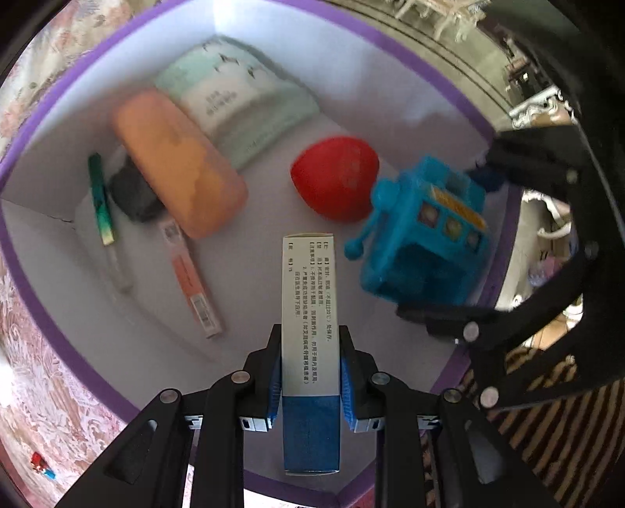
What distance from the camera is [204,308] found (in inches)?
6.52

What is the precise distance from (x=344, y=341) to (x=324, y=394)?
2.3 centimetres

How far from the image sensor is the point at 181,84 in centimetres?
12.4

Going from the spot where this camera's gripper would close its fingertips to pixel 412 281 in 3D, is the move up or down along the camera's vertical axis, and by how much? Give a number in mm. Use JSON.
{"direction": "up", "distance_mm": 28}

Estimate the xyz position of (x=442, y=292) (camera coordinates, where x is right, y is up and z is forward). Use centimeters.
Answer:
(7.5, -1.3, 11.9)

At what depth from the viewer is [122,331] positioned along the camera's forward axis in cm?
15.8

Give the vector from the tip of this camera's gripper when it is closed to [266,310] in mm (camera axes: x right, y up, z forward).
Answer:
(-32, 4, 46)

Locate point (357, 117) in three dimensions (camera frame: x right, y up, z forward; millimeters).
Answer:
(42, 132, 175)

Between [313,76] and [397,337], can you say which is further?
[397,337]

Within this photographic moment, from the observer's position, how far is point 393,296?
0.128 m

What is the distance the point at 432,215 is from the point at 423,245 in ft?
0.051

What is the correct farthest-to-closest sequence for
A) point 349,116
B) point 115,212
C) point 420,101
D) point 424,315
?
point 349,116 > point 115,212 > point 420,101 > point 424,315

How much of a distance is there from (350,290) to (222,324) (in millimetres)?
104

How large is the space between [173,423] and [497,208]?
21.3cm

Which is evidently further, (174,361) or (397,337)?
(397,337)

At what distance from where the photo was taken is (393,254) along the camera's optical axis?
0.117 metres

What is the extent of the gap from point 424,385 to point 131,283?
0.944ft

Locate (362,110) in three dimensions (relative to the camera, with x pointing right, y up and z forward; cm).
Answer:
(4.5, 13.3, 16.5)

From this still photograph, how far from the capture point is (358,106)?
163 mm

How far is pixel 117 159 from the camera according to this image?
0.479 feet

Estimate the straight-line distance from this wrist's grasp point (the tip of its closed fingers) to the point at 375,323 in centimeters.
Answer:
8.7

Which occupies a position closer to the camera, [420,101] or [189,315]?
[420,101]

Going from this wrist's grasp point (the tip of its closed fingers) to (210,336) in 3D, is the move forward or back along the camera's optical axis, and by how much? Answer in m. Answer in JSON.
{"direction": "forward", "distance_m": 0.036}

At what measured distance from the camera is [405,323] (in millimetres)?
202

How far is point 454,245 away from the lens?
0.107 metres

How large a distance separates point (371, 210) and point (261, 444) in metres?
0.227

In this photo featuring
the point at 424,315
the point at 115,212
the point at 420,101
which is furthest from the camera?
the point at 115,212
